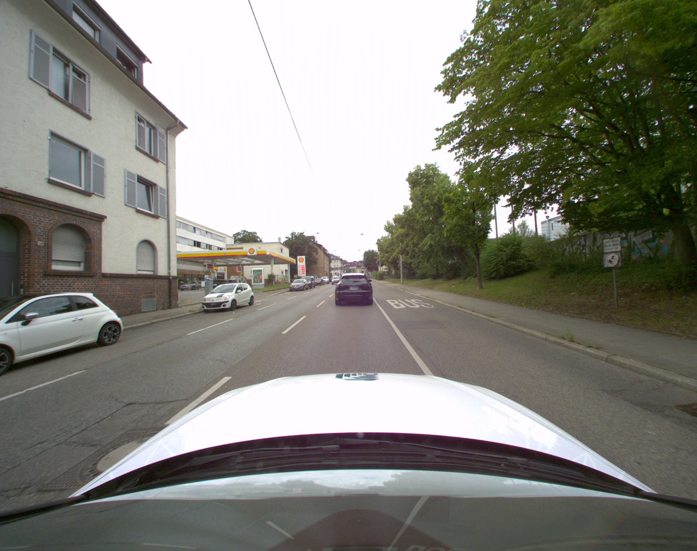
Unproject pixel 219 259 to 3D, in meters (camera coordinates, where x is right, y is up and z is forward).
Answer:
(-21.13, 2.28, 40.99)

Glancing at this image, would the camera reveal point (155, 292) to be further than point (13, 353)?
Yes

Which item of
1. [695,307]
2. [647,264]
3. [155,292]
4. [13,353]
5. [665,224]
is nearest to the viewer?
[13,353]

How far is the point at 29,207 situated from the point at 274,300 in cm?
1216

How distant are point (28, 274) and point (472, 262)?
24428mm

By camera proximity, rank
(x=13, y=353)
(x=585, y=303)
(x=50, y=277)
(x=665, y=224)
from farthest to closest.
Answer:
(x=50, y=277), (x=585, y=303), (x=665, y=224), (x=13, y=353)

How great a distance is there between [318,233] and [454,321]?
96.5 feet

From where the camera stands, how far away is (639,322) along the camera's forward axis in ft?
19.8

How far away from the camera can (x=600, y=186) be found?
6108 mm

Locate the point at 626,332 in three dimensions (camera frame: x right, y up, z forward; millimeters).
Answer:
(5739, -1222, 5478)

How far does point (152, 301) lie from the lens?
13488 millimetres

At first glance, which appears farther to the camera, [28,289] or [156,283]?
[156,283]

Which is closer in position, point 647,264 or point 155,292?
point 647,264

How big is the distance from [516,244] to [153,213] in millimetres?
22092

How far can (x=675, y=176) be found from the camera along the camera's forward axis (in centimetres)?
626

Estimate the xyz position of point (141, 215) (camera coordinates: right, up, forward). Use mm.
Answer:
(-10552, 2854, 13011)

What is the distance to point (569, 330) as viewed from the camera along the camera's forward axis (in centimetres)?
596

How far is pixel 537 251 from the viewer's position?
14.1 m

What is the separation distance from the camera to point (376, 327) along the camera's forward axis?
7645 mm

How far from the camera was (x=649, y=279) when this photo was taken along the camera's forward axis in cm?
804

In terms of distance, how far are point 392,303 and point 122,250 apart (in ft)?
42.5

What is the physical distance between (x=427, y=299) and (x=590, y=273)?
7.44m

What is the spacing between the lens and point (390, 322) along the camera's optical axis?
8.22m
